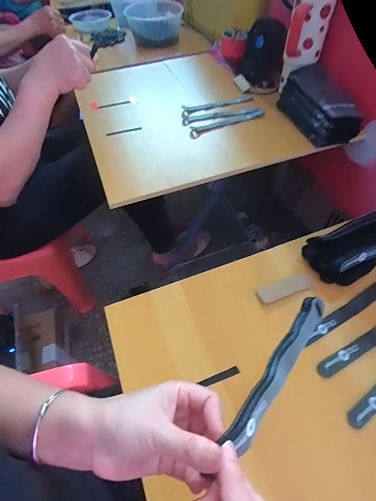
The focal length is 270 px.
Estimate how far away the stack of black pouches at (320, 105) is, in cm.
65.4
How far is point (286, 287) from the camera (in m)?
0.429
